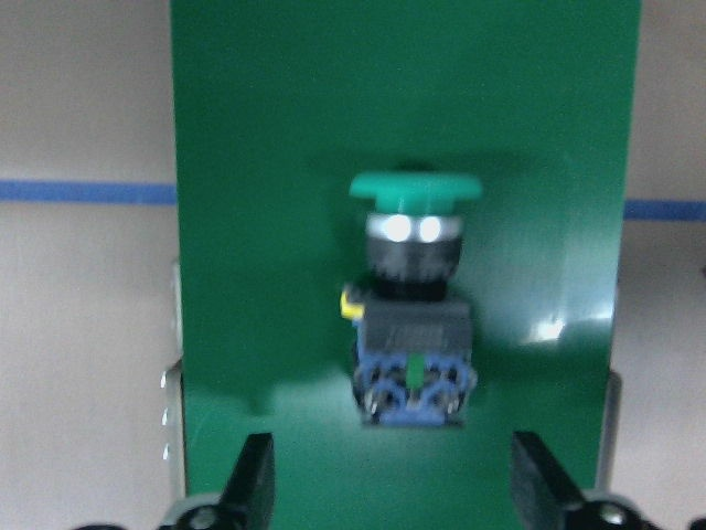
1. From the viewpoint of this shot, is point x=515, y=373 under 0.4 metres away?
Yes
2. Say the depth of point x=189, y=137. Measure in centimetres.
16.2 centimetres
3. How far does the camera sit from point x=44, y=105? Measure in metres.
0.227 metres
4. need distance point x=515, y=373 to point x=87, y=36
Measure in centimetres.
22.8 centimetres
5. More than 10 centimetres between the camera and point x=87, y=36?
Yes
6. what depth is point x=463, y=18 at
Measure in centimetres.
16.1 centimetres
